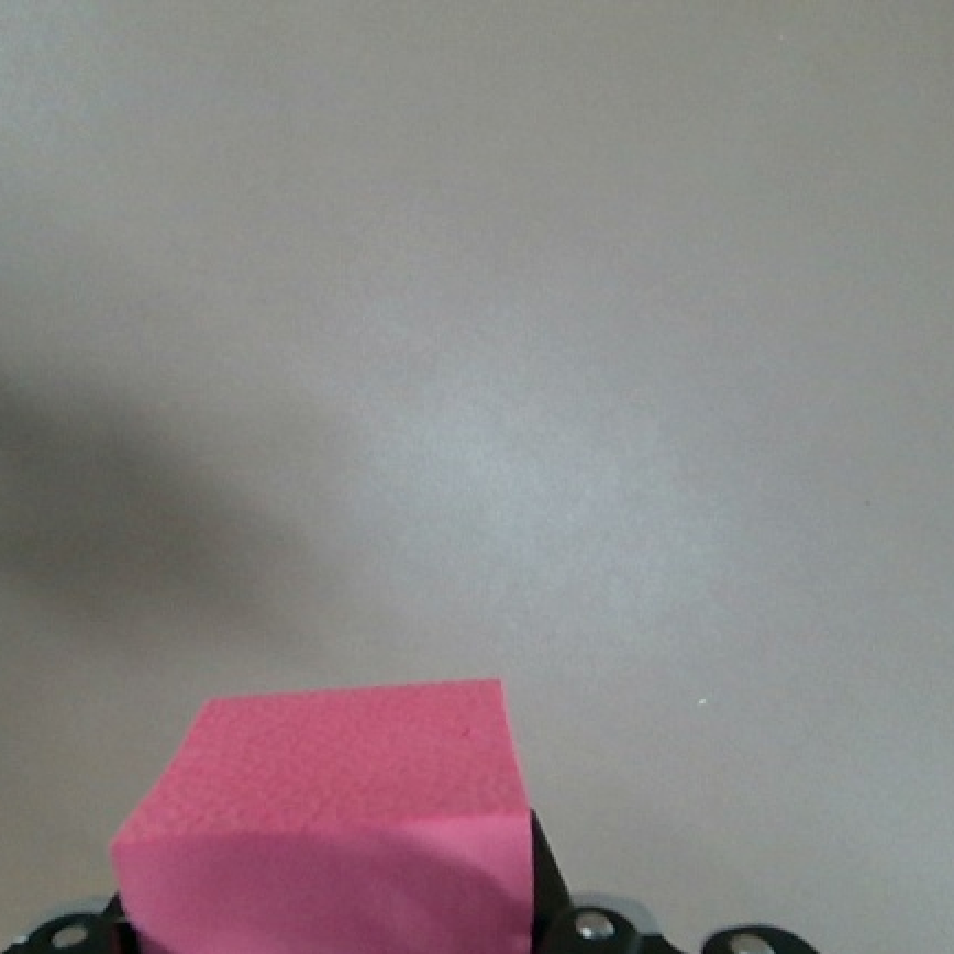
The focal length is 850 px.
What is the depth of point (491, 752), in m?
0.133
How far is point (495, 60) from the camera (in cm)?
35.9
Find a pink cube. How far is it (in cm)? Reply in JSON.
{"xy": [326, 858], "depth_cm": 11.2}
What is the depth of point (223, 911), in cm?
11.3
